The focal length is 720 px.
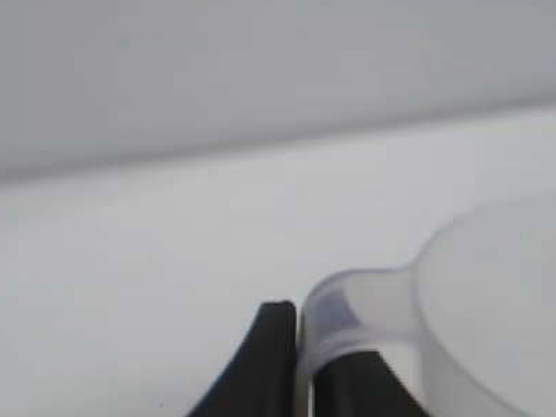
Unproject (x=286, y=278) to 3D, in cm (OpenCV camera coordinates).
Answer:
(0.3, 2.6, 26.7)

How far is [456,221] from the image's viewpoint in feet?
0.920

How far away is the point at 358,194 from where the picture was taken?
0.305m

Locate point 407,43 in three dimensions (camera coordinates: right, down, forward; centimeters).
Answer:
(5.9, -7.5, 32.2)

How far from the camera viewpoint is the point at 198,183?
0.325 meters

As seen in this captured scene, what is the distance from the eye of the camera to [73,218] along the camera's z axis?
313mm

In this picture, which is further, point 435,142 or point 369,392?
point 435,142

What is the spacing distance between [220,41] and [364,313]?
137 millimetres

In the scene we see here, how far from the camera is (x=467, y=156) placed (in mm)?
320

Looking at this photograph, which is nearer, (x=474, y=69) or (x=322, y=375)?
(x=322, y=375)

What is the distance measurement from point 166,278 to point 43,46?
0.365ft

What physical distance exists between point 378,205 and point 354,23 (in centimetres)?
8.2

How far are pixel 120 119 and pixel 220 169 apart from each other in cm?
5.0

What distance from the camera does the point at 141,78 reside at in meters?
0.313

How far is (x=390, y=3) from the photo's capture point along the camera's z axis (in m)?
0.311

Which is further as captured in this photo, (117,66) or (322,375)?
(117,66)

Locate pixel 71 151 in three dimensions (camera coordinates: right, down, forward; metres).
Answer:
(-0.093, -0.026, 0.330)

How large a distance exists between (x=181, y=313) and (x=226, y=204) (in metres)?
0.065

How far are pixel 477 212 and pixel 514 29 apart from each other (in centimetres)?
9.9

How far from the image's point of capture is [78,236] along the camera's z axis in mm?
302

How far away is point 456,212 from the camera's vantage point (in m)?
0.288
